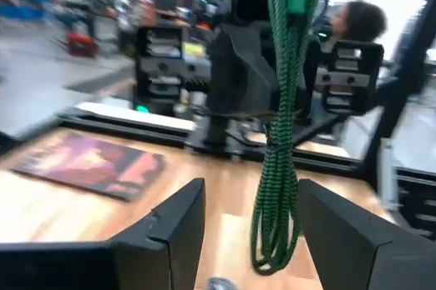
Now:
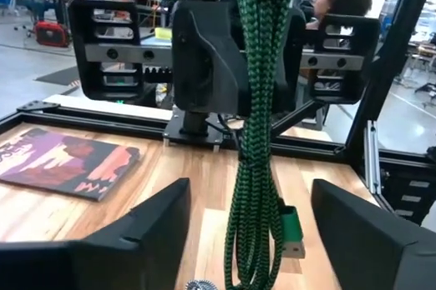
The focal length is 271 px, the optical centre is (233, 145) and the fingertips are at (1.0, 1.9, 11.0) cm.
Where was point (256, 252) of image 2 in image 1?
[278, 230]
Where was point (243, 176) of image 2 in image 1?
[270, 159]
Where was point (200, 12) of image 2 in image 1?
[236, 35]
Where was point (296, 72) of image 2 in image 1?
[311, 86]
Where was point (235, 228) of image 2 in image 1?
[260, 208]
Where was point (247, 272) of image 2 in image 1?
[269, 246]
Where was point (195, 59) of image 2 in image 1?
[230, 72]
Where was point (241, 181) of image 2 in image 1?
[269, 164]
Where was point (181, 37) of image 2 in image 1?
[220, 55]
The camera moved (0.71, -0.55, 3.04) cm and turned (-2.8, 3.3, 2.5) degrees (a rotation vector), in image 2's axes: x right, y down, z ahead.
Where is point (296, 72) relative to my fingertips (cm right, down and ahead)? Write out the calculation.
Match in image 1: (311, 86)
Lens distortion: small
Without the rotation = (311, 86) rotated by (2.8, -3.3, -2.5) degrees = (292, 70)
Parallax in x = 292 - 296 = -4 px, too small to triangulate
Depth by eye ~ 14.4 cm
Right of the camera = (x - centre x) * depth / focal length = (296 - 233) * 14.4 / 271 = 3.3 cm
Down from the camera = (y - centre y) * depth / focal length = (72 - 145) * 14.4 / 271 = -3.9 cm
From the fingertips = (right, down, depth) - fingertips = (3.3, -3.9, 14.4) - (1.0, 1.9, 11.0) = (2.3, -5.8, 3.4) cm
Would closing now pinch that exact spot? no
